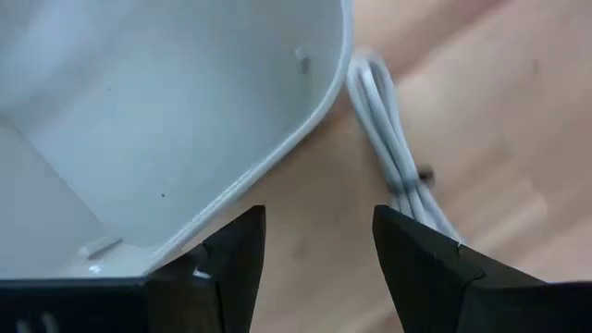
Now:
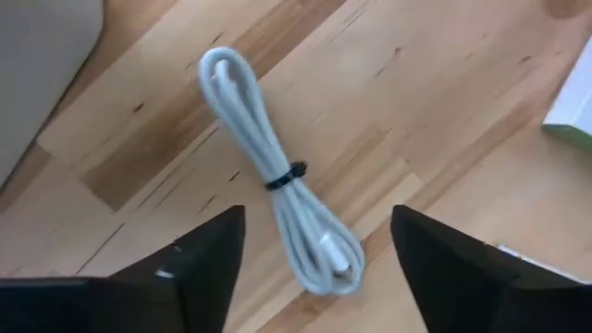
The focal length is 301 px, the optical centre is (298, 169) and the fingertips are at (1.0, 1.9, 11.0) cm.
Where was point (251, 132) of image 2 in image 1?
[385, 127]
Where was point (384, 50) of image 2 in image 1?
[520, 62]
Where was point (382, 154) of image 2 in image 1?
[506, 171]
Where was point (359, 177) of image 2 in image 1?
[481, 189]
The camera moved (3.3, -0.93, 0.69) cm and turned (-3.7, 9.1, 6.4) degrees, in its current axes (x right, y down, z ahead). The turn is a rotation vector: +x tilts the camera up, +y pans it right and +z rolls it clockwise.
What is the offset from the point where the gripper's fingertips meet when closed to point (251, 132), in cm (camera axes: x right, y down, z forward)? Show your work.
In image 1: (385, 127)
Lens distortion: small
Without the rotation = (385, 127) rotated by (3.7, -9.1, -6.4) degrees = (330, 102)
Disparity in x = 330 - 251 = 79 px
Pixels from centre = 330 - 298 = 32 px
Depth = (focal length * move right - pixels from centre * move ahead) / disparity = (301 * 3.3 - 32 * 0.69) / 79 = (993.3 - 22.08) / 79 = 971.22 / 79 = 12.3 cm
Right of the camera = (x - centre x) * depth / focal length = (251 - 298) * 12.3 / 301 = -1.9 cm
Down from the camera = (y - centre y) * depth / focal length = (132 - 169) * 12.3 / 301 = -1.5 cm
Offset = (right, down, depth) - fingertips = (-1.9, -1.5, 12.3) - (1.0, 1.9, 11.0) = (-2.9, -3.4, 1.3) cm
Between the fingers? no
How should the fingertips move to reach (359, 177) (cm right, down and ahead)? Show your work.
In image 1: (481, 189)
Lens distortion: small
Without the rotation = (481, 189) rotated by (3.7, -9.1, -6.4) degrees = (421, 152)
Disparity in x = 421 - 359 = 62 px
Pixels from centre = 421 - 298 = 123 px
Depth = (focal length * move right - pixels from centre * move ahead) / disparity = (301 * 3.3 - 123 * 0.69) / 62 = (993.3 - 84.87) / 62 = 908.43 / 62 = 14.7 cm
Right of the camera = (x - centre x) * depth / focal length = (359 - 298) * 14.7 / 301 = 3.0 cm
Down from the camera = (y - centre y) * depth / focal length = (177 - 169) * 14.7 / 301 = 0.4 cm
Offset = (right, down, depth) - fingertips = (3.0, 0.4, 14.7) - (1.0, 1.9, 11.0) = (2.0, -1.5, 3.7) cm
Between the fingers? no
